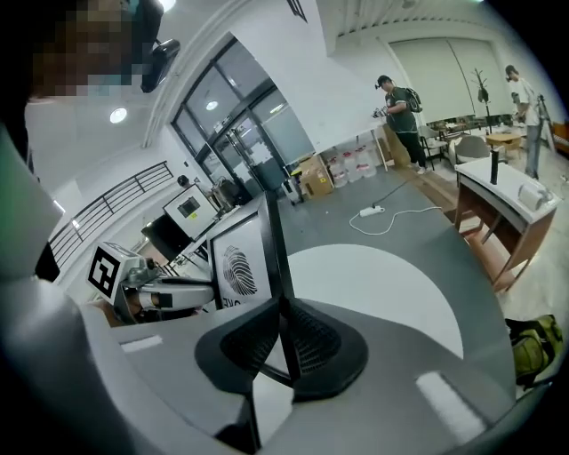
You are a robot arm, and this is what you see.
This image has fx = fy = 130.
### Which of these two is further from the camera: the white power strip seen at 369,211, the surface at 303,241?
The surface at 303,241.

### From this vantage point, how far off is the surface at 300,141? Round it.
~2.8 meters.

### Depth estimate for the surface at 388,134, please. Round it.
~1.8 meters.

